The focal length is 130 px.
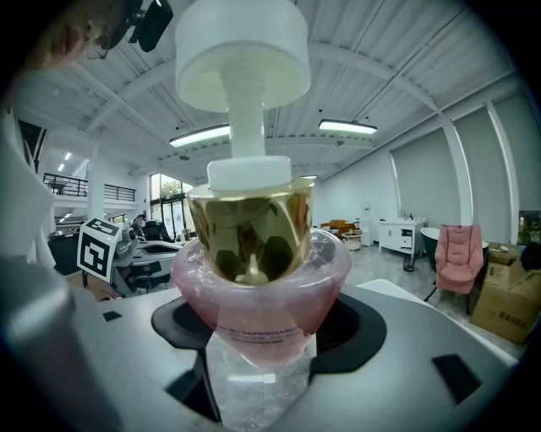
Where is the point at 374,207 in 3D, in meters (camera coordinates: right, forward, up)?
(3.098, 3.194, 0.298)

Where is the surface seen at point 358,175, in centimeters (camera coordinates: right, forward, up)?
(292.8, 361.7, 139.3)

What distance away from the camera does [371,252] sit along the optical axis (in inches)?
106.17

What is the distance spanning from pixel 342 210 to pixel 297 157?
9.353 feet

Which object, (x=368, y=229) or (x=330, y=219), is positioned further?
(x=330, y=219)

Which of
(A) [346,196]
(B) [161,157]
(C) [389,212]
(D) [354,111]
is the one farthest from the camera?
(A) [346,196]

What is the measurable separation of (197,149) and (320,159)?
365.9cm

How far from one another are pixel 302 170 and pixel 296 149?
139.2 cm

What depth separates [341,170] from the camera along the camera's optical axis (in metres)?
4.441

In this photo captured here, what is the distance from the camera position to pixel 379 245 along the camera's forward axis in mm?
2584

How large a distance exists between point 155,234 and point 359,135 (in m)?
5.961

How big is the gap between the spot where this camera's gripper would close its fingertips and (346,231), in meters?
4.620

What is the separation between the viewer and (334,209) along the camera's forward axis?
5.335 metres

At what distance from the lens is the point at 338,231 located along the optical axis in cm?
422.0

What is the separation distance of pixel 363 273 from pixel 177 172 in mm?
5190

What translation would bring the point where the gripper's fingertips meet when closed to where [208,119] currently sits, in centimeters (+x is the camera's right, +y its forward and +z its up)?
(-97.9, 151.9, 161.6)

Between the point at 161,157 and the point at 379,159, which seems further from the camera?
the point at 379,159

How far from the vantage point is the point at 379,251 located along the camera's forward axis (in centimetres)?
262.0

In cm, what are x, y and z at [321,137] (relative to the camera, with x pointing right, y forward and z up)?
(115.3, 247.8, 180.0)

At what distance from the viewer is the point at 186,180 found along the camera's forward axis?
12.232ft

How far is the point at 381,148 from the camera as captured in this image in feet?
8.330

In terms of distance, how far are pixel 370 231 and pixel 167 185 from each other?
9.197 m

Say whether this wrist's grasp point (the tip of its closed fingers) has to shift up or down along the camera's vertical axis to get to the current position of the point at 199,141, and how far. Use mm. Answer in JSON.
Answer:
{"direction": "up", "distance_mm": 1558}

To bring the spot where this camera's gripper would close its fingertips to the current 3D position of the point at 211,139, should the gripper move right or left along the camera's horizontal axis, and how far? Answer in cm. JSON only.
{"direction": "left", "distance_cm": 114.6}

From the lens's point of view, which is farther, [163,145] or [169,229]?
[169,229]

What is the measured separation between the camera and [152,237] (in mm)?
2826

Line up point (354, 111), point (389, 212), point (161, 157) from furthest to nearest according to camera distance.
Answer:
point (389, 212), point (161, 157), point (354, 111)
